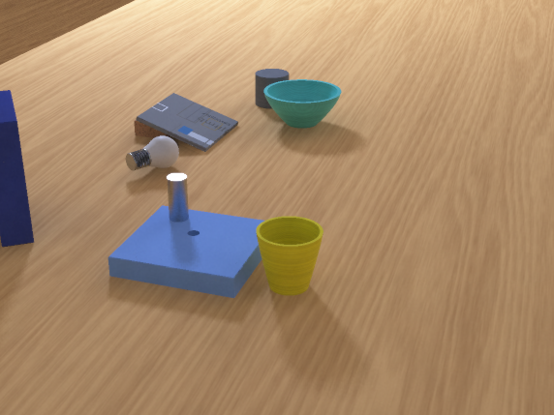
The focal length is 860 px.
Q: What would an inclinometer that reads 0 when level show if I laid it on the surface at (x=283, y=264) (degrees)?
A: about 78 deg
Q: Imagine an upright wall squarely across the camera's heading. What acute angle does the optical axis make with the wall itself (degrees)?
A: about 65 deg
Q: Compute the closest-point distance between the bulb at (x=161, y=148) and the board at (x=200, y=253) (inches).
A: about 4 inches
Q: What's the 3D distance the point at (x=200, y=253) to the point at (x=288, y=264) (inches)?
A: about 3 inches
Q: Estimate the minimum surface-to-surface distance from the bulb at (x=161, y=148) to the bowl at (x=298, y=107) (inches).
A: about 5 inches
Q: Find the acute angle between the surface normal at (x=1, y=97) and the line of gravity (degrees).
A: about 0 deg
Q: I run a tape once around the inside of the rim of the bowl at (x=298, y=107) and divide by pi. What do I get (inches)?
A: about 3 inches
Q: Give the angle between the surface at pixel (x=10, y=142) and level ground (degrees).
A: about 90 deg
